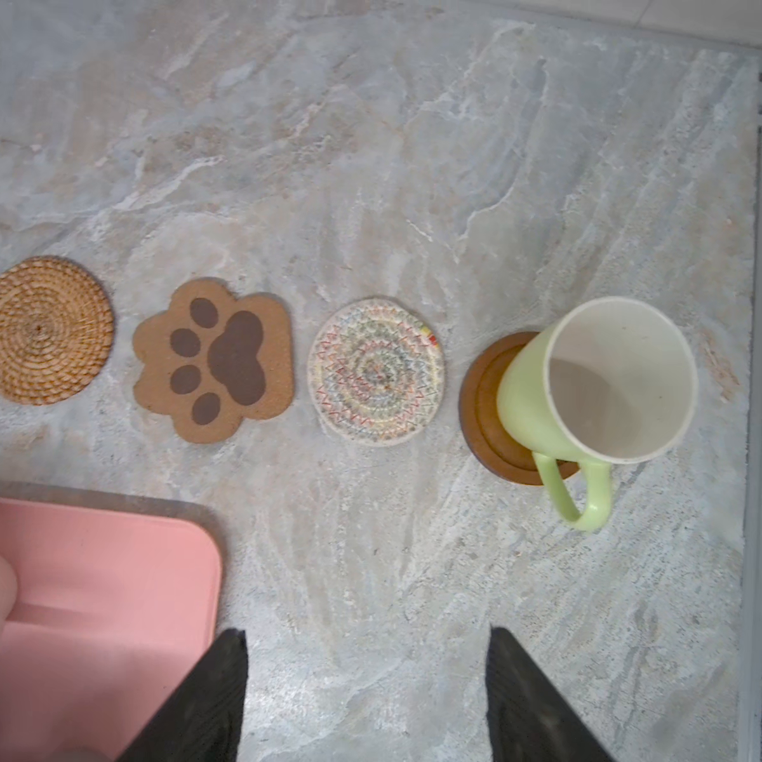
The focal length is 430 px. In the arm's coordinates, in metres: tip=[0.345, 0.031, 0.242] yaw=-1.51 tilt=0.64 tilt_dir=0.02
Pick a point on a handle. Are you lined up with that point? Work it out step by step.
Handle: at (595, 469)
Spot straight below the gripper: (352, 530)
Error right in the picture ~ 0.132 m
Error up in the picture ~ 0.042 m
Picture right, in the arm's axes = (cos(yaw), sin(yaw)) = (cos(-1.51), sin(-1.51)) = (0.061, -0.998)
Picture up, in the arm's axes = (-sin(yaw), cos(yaw)) = (0.998, 0.061)
Move = error right * picture right + error up * picture up = 0.132 * (0.061, -0.998) + 0.042 * (0.998, 0.061) = (0.050, -0.129) m
New position = tip + move = (0.345, 0.031) + (0.050, -0.129) = (0.395, -0.098) m
Distance to move = sqrt(0.050**2 + (-0.129)**2) = 0.138 m
Lined up (within 0.02 m)? 0.138 >= 0.02, so no
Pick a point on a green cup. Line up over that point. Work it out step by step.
Green cup: at (616, 358)
Spot straight below the gripper: (352, 530)
Error right in the picture ~ 0.164 m
Error up in the picture ~ 0.106 m
Picture right, in the arm's axes = (cos(yaw), sin(yaw)) = (cos(-1.51), sin(-1.51)) = (0.061, -0.998)
Picture up, in the arm's axes = (-sin(yaw), cos(yaw)) = (0.998, 0.061)
Move = error right * picture right + error up * picture up = 0.164 * (0.061, -0.998) + 0.106 * (0.998, 0.061) = (0.116, -0.157) m
New position = tip + move = (0.345, 0.031) + (0.116, -0.157) = (0.461, -0.126) m
Distance to move = sqrt(0.116**2 + (-0.157)**2) = 0.195 m
Already lined up (within 0.02 m)? 0.195 >= 0.02, so no
